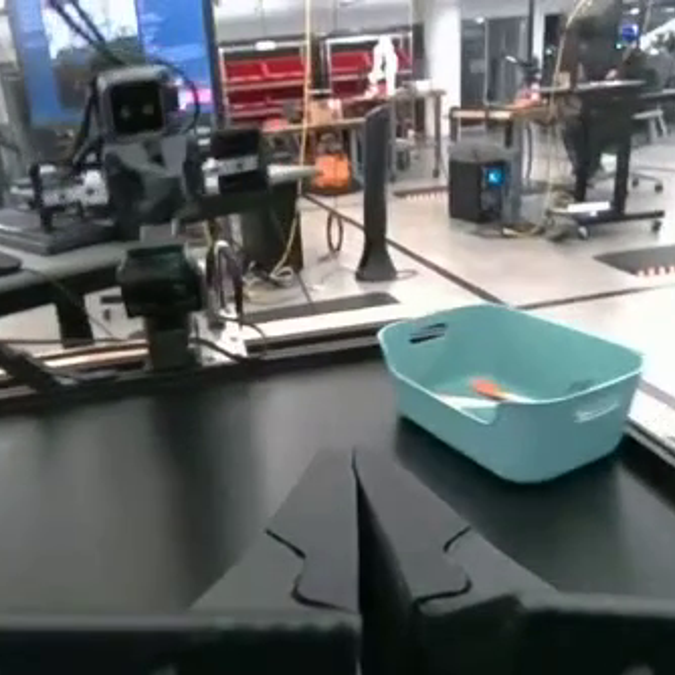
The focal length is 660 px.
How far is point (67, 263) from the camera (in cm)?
115.5
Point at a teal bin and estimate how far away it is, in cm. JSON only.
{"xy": [534, 427], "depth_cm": 47.3}
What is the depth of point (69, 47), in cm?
154.2
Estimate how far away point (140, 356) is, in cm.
79.3
